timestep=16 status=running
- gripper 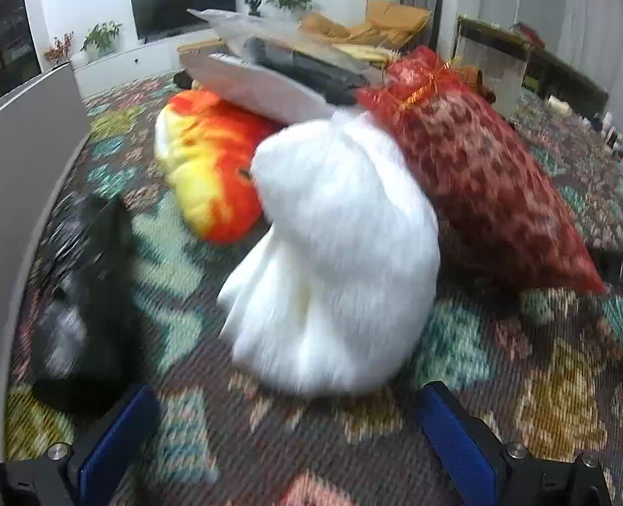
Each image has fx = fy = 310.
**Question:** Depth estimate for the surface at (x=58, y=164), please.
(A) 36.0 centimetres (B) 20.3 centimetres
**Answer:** B

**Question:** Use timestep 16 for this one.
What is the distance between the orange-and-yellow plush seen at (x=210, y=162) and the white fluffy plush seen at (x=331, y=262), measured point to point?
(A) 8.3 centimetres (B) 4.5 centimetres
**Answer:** A

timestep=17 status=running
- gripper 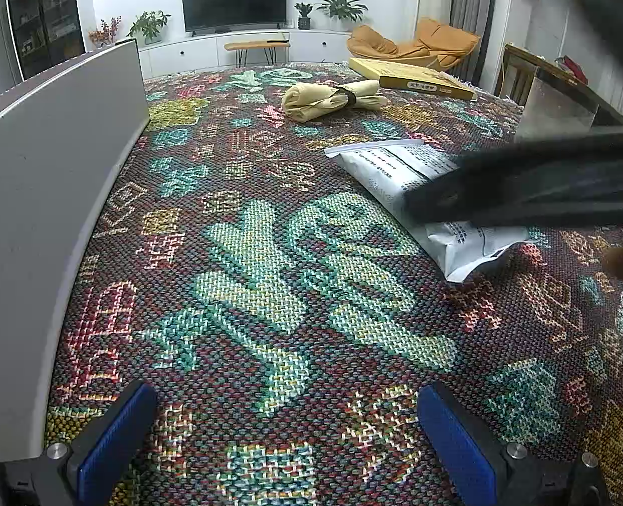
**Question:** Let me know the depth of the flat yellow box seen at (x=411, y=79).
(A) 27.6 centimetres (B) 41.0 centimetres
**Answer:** B

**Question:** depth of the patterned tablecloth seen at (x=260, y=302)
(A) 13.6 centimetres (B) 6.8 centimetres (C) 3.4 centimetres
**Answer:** A

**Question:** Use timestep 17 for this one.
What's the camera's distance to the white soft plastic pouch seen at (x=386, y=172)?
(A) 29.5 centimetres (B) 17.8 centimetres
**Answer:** B

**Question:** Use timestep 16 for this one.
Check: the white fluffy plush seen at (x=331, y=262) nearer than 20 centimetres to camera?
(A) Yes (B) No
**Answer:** A

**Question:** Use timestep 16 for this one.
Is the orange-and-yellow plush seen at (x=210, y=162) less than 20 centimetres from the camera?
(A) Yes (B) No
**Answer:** A

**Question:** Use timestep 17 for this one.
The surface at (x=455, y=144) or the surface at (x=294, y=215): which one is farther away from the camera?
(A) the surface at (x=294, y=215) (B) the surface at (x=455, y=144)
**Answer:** B

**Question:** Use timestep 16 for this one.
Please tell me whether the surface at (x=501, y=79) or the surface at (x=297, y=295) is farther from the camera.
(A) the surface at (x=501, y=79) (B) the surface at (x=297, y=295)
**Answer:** A

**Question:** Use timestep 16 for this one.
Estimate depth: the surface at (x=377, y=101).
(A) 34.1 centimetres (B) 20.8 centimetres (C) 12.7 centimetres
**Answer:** C

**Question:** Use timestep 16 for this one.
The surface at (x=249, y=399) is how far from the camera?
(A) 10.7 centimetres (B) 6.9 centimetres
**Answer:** A

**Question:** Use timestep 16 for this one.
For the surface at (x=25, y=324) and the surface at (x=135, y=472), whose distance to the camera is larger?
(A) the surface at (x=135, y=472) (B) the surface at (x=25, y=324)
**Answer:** B

